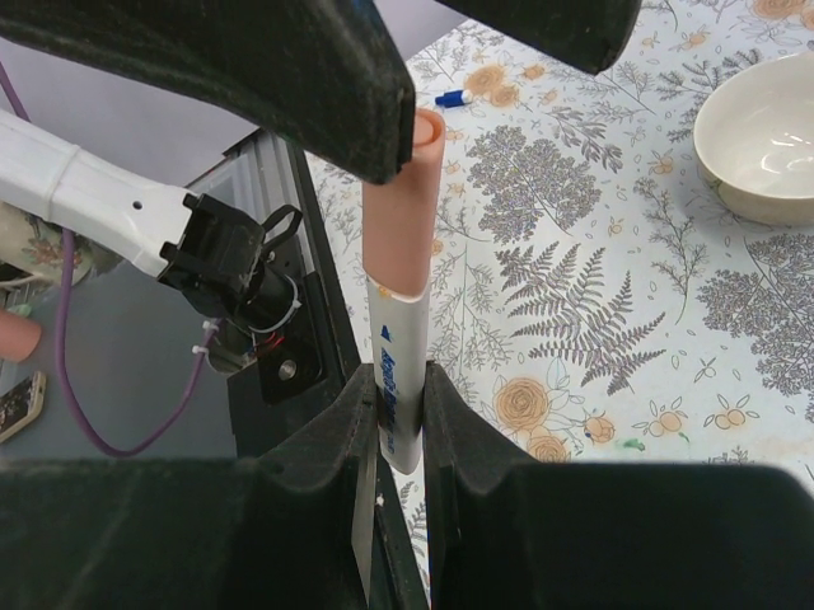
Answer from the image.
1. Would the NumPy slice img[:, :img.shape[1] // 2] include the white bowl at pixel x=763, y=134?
no
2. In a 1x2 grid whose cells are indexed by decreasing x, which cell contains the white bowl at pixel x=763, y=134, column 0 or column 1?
column 0
